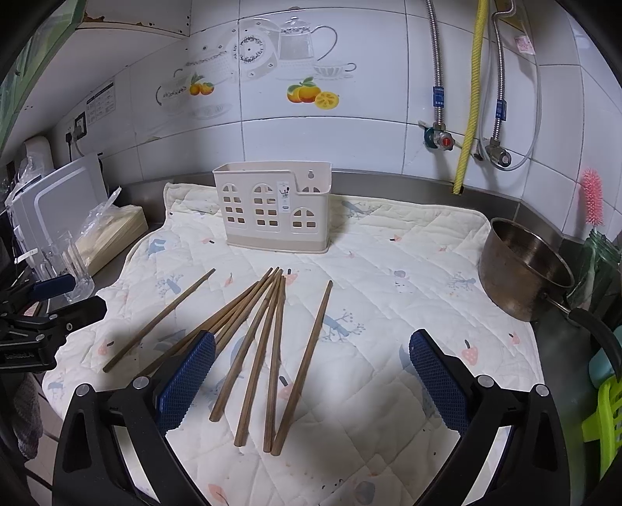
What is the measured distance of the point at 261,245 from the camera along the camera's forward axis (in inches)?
16.35

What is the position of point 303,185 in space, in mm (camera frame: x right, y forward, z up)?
(-12, 394, 134)

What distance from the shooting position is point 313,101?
37.9 cm

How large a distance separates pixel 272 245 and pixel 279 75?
1.104ft

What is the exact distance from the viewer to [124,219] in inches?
17.97

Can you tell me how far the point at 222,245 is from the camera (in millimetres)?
432

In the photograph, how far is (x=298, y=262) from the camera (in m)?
0.384

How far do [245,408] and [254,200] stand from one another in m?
0.296

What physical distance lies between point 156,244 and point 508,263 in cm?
62.2

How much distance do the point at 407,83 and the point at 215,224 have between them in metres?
0.491

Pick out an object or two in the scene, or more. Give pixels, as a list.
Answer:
- green basket (606, 412)
- pink brush (591, 196)
- steel pot (524, 268)

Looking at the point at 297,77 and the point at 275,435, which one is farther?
the point at 297,77

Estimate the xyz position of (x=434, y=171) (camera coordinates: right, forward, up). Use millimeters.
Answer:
(254, 418, 191)

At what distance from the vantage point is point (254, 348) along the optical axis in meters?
0.252

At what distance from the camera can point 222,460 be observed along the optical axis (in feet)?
0.476

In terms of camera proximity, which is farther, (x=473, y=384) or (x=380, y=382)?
(x=380, y=382)

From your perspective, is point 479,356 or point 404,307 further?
point 404,307

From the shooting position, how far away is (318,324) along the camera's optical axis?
279 mm
